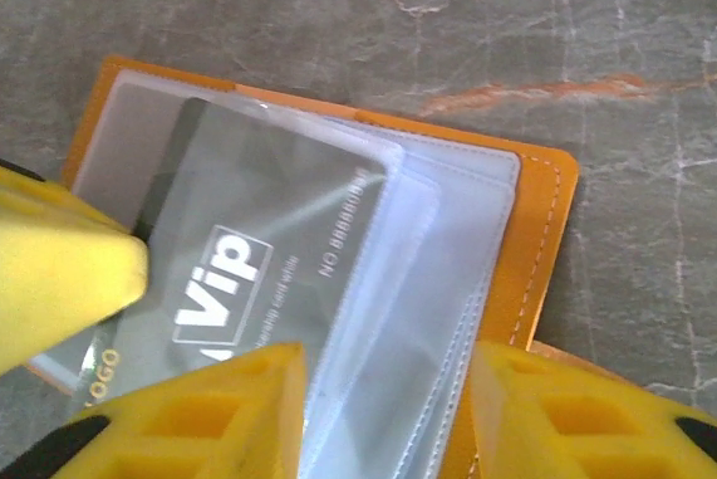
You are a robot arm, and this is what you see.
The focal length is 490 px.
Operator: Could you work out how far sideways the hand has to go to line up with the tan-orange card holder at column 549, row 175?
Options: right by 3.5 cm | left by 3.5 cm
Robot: right by 3.5 cm
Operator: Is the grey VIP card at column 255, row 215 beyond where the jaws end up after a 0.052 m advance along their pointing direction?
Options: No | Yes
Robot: No
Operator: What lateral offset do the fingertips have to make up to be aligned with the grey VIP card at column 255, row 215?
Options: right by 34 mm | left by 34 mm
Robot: left by 34 mm
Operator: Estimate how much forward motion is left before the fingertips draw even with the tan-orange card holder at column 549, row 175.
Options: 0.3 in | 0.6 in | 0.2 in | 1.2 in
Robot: 1.2 in
